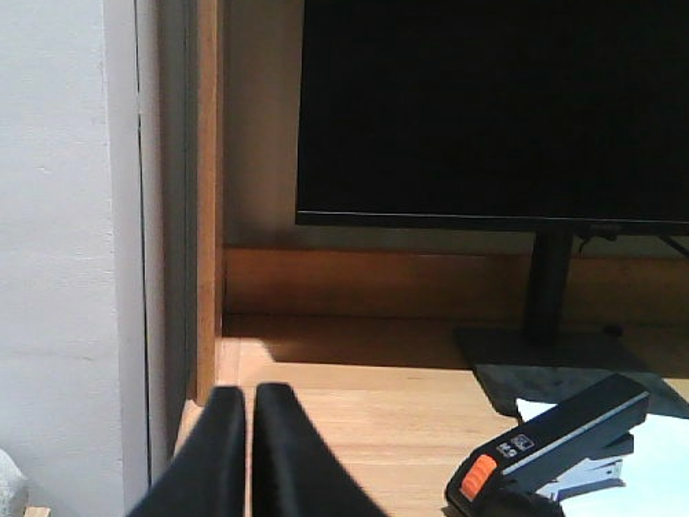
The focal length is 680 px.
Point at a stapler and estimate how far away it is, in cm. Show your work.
Pixel: (565, 452)
Endpoints: (463, 516), (645, 417)
Apparent span = √((645 − 463)² + (516 − 417)²) = 207 px
Real span ≈ 14.2 cm
Depth = focal length × real span ÷ apparent span = 680 × 14.2 ÷ 207 = 46.6 cm
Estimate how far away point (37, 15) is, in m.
0.50
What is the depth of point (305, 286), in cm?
78.6
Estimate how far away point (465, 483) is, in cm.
45.5
